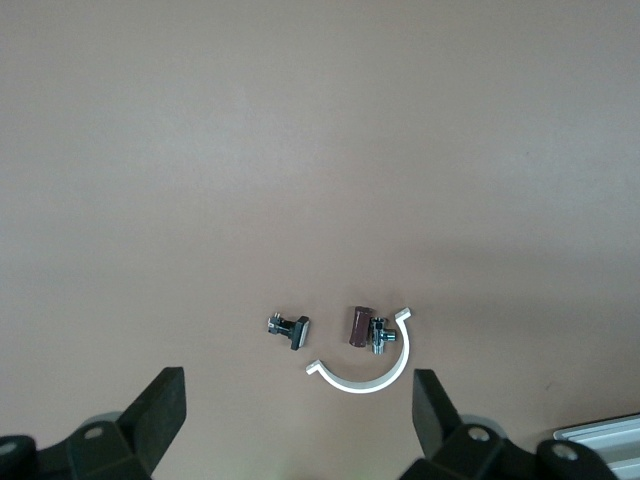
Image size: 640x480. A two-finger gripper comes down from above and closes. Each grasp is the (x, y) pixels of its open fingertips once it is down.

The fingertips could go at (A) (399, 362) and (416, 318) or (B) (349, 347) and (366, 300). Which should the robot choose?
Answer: B

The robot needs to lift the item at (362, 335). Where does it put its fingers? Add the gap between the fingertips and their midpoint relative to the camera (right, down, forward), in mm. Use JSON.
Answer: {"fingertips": [[361, 350], [380, 310]], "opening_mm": 77, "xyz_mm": [80, 143, 645]}

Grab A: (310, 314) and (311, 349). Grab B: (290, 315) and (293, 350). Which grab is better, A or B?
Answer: B

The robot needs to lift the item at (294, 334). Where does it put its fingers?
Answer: [[266, 329], [312, 331]]

